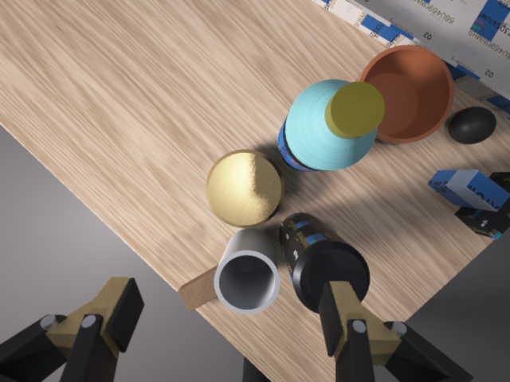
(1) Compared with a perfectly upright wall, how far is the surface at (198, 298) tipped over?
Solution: 90 degrees
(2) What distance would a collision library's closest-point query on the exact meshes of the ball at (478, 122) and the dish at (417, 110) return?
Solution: 2.1 cm
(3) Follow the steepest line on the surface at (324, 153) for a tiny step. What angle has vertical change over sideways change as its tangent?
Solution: 57 degrees
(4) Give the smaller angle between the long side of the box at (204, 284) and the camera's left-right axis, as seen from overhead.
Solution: 31 degrees
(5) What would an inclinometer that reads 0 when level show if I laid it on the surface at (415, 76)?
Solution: 71 degrees
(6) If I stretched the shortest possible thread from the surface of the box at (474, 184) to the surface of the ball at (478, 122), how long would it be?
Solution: 3.2 cm
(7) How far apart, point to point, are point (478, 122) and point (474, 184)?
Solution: 6.6 cm
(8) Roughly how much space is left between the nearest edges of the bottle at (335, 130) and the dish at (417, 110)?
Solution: 2.0 cm
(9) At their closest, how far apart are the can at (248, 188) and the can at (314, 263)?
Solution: 1.6 cm
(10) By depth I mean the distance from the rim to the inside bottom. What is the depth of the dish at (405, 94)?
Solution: 3.4 cm
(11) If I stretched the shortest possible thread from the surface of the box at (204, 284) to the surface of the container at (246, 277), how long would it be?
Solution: 0.9 cm
